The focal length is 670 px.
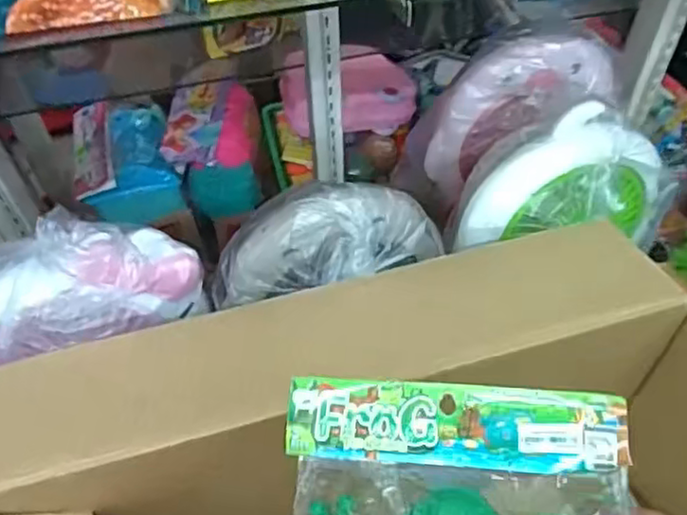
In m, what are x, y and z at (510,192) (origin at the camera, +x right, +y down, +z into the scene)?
(0.175, -0.068, 0.707)

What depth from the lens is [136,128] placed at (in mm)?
1121

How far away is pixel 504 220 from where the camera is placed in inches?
27.96

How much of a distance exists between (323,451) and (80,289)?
0.974ft

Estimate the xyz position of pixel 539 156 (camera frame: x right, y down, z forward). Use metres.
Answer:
(0.203, -0.105, 0.698)

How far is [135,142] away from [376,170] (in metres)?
0.399

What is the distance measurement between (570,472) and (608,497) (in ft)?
0.071

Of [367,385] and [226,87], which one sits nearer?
[367,385]

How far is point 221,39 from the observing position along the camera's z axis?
0.895m

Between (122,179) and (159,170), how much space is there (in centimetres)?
6.5

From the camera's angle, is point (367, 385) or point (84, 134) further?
point (84, 134)

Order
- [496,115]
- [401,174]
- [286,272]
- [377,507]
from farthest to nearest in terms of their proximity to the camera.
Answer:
[401,174] → [496,115] → [286,272] → [377,507]

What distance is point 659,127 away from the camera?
1134 millimetres

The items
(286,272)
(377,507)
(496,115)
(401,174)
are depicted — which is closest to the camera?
(377,507)

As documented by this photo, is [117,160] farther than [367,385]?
Yes

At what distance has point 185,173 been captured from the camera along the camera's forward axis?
1093mm

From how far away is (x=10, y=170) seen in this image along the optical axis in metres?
0.873

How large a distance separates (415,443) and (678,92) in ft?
3.294

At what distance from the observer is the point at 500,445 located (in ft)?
1.224

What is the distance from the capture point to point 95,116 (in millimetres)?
1139

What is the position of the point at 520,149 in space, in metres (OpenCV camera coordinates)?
(0.187, -0.115, 0.712)

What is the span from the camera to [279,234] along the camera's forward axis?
2.102 ft

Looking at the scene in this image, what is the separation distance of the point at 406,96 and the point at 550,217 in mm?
481
